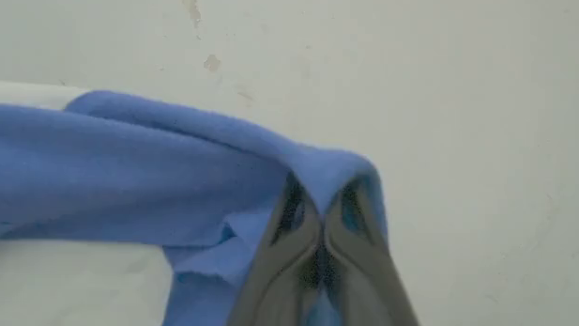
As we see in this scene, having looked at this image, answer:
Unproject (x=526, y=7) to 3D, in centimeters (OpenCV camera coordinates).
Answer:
(24.0, -15.6, 43.8)

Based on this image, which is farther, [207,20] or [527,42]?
[207,20]

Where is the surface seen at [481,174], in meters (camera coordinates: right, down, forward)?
(0.189, 0.012, 0.447)

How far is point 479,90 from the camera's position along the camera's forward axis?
0.451m

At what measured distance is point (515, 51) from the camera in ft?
1.455

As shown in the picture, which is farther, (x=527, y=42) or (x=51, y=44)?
(x=51, y=44)

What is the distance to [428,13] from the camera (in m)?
0.462

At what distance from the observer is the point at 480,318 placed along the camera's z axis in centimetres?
44.4

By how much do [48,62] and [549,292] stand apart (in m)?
0.598

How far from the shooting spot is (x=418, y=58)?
1.530 feet

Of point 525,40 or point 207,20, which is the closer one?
point 525,40

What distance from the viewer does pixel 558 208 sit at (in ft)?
1.414

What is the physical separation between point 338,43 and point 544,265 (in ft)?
0.986

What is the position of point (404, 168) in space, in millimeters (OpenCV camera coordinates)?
(117, 6, 465)

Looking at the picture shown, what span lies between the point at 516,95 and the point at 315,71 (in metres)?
0.207

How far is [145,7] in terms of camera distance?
0.530 meters

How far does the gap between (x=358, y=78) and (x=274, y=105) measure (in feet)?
0.316

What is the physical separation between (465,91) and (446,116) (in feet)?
0.109

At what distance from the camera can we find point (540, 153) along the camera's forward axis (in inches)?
17.14

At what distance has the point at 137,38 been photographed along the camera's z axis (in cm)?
53.5

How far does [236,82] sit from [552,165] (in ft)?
1.109
